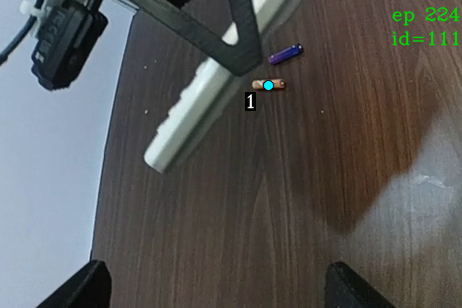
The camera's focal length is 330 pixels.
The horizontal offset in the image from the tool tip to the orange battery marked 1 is 0.059 m to the right.
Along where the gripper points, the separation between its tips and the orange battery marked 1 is 0.287 m.
